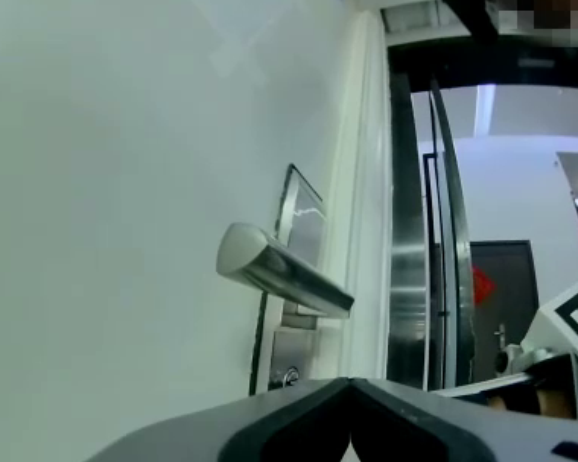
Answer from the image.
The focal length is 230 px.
Prompt: how far is pixel (543,239) from pixel (408,114) in real life
Round it. Tell me briefly.
Response: They're about 304 centimeters apart.

Prompt: Answer this for the image: pixel (543,239) closer to the camera than pixel (408,114)? Answer yes or no.
Response: No

Prompt: Next: pixel (288,187) or pixel (171,212), which is closer to the camera? Tell me briefly.
Response: Looks like pixel (171,212).

Prompt: Nearer to camera: pixel (303,90), or pixel (504,327)? Tell me briefly.
Response: Closer: pixel (303,90)

Prompt: How far do you reckon pixel (259,313) is from pixel (171,212)? Round it. Tell me briefly.
Response: Roughly 10 centimeters.

